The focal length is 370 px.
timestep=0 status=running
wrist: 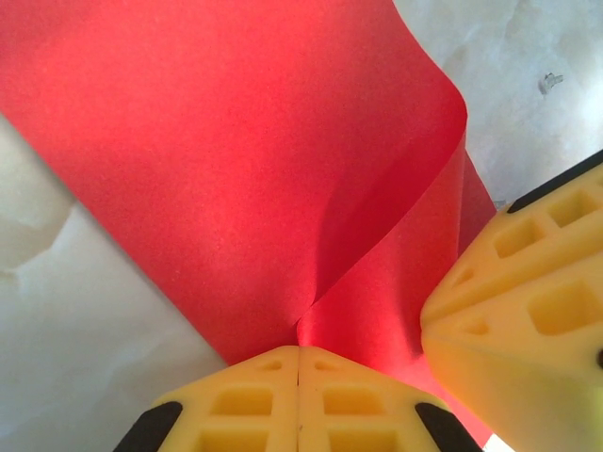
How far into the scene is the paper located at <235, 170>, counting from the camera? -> 0.085 metres
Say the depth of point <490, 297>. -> 0.074 metres
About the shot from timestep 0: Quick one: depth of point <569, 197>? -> 0.075 metres
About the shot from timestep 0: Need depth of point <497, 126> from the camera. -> 0.123 metres
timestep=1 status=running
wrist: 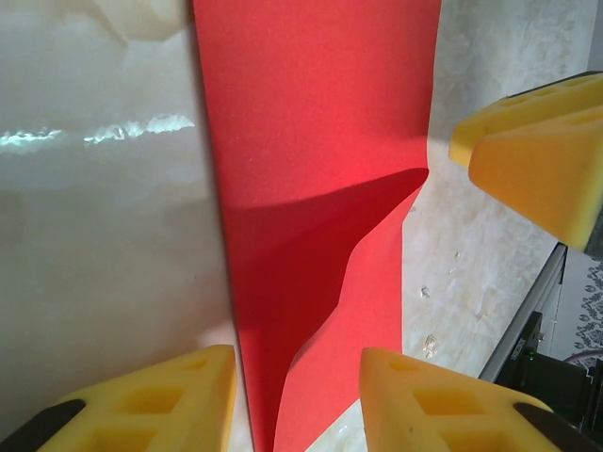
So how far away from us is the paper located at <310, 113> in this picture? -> 0.110 metres
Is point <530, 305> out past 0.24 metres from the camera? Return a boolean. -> true
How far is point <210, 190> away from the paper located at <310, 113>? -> 0.041 metres
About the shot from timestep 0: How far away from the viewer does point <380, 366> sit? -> 0.098 metres
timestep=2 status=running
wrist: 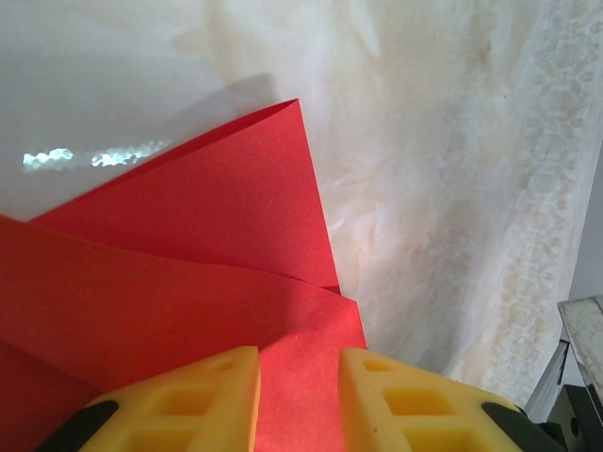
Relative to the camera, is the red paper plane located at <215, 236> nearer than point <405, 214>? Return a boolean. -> true
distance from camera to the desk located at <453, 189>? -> 0.162 metres
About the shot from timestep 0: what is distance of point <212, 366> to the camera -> 0.087 metres
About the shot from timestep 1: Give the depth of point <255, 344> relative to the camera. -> 0.111 metres
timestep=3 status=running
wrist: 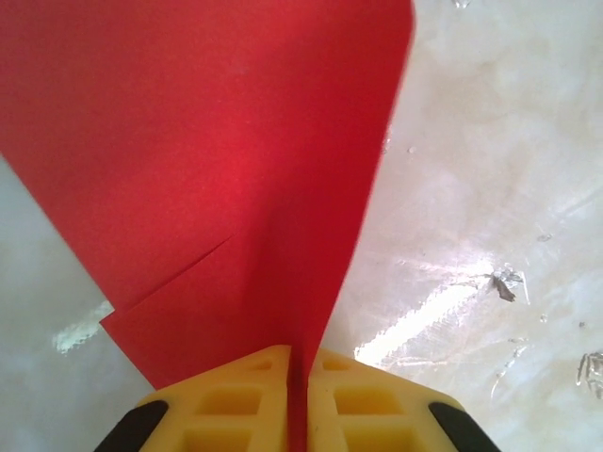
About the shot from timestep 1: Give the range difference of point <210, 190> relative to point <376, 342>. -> -0.079 metres
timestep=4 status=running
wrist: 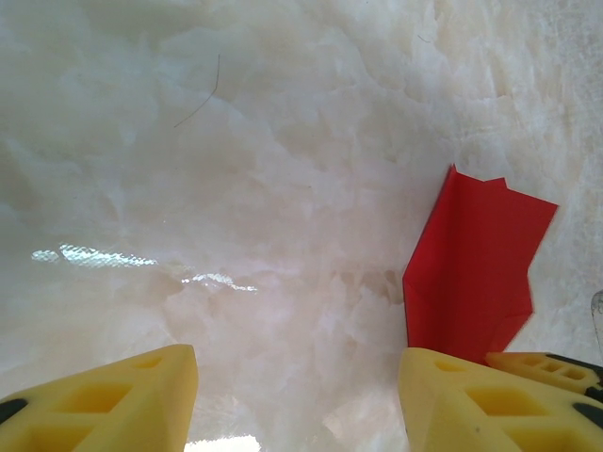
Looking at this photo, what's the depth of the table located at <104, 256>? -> 0.127 metres
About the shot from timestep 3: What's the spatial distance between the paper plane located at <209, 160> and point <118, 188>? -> 0.022 metres
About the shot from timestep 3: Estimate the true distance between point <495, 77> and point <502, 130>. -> 0.015 metres
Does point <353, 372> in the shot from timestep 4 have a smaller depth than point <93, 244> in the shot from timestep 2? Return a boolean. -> false
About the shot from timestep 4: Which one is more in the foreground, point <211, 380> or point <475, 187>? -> point <211, 380>
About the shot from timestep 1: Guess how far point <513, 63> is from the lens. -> 0.249 metres
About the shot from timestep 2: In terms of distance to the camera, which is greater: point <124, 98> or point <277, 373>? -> point <277, 373>
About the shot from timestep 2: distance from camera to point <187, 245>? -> 0.074 metres
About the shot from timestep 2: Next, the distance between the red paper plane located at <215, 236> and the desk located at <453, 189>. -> 0.121 metres
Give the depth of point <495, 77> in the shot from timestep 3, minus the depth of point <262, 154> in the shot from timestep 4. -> -0.064 metres
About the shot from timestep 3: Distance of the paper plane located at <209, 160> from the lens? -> 0.089 metres
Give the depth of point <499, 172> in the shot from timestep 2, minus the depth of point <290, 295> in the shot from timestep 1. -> 0.082 metres
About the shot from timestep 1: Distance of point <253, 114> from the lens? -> 0.095 metres
